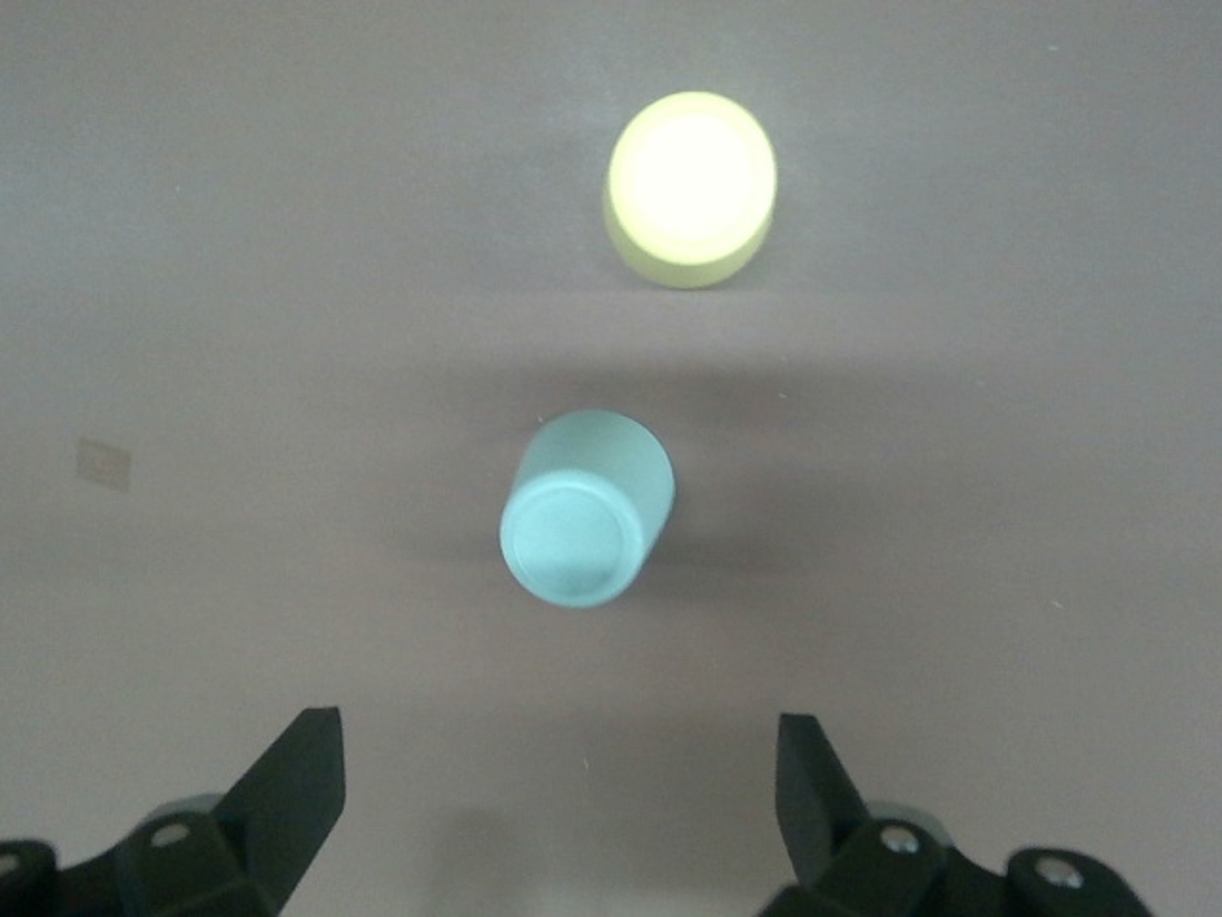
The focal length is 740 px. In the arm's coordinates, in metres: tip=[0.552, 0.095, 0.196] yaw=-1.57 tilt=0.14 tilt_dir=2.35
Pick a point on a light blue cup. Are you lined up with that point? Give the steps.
Light blue cup: at (592, 495)
Going straight down, the gripper lands at: (614, 554)
Gap right in the image ≈ -0.007 m
Gap up in the image ≈ 0.022 m
Image right, in the arm's axes = (cos(yaw), sin(yaw)) = (cos(-1.57), sin(-1.57)) = (0.001, -1.000)
Image up, in the arm's axes = (-sin(yaw), cos(yaw)) = (1.000, 0.001)
Move = gap right · image right + gap up · image up = -0.007 · (0.001, -1.000) + 0.022 · (1.000, 0.001) = (0.022, 0.007) m
New position = tip + move = (0.552, 0.095) + (0.022, 0.007) = (0.574, 0.102) m
Distance to move = √(0.022² + 0.007²) = 0.023 m
Lined up (within 0.02 m)? 0.023 ≥ 0.02, so no
